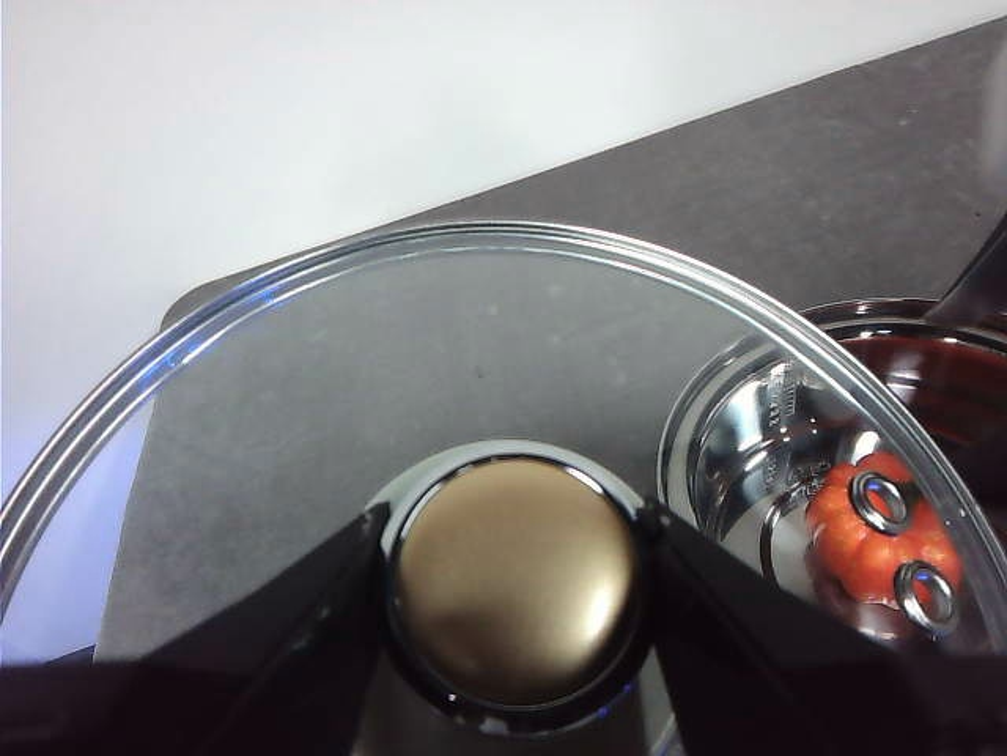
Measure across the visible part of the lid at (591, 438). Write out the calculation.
Physical size ≈ 20.5 cm
Edges: (48, 444), (926, 435)
Size in the image = sqrt((926 - 48)^2 + (444 - 435)^2) = 878 px
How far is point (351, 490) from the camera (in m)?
0.59
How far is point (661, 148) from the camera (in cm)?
82.8
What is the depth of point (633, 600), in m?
0.10
